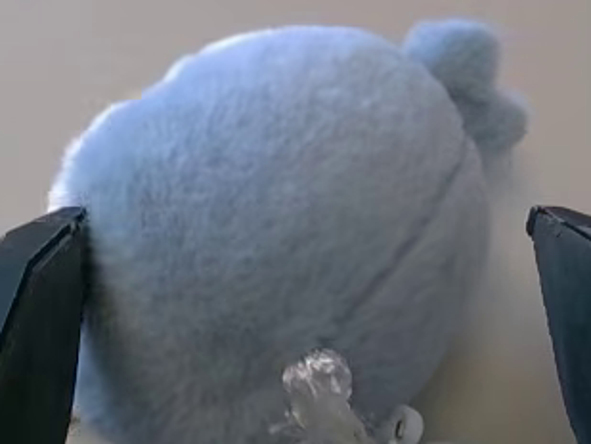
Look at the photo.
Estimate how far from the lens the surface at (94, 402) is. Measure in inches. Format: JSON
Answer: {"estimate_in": 4.6}
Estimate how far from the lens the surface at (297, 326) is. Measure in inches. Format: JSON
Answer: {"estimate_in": 4.5}
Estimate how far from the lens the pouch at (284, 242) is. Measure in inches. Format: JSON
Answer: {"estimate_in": 4.4}
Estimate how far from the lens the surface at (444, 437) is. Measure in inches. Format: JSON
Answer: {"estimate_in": 5.9}
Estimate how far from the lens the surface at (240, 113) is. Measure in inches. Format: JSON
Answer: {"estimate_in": 4.5}
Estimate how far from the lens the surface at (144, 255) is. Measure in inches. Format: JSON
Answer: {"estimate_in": 4.4}
